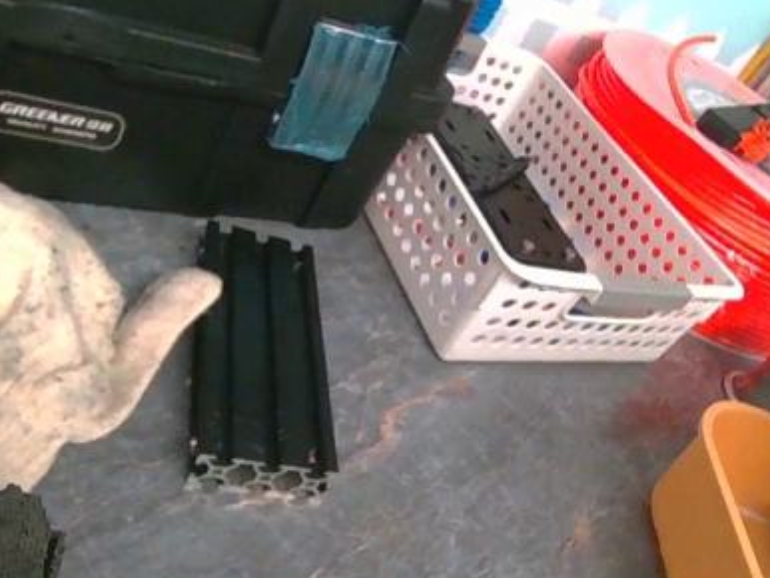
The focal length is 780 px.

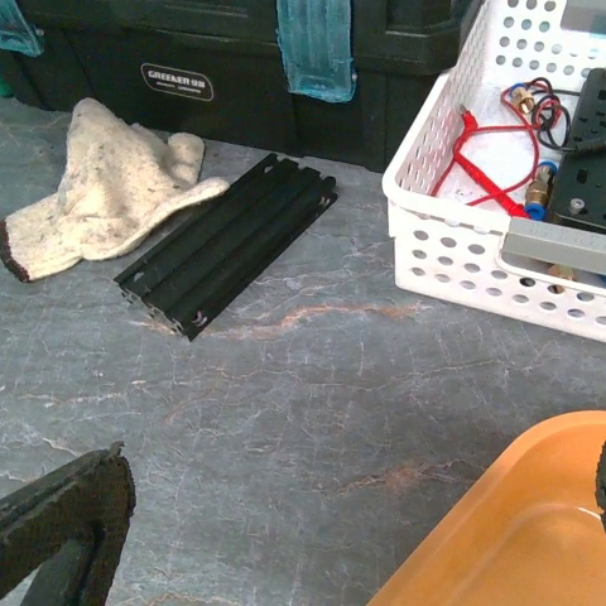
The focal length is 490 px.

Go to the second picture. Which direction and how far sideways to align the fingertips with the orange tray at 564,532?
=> 92 mm right, roughly.
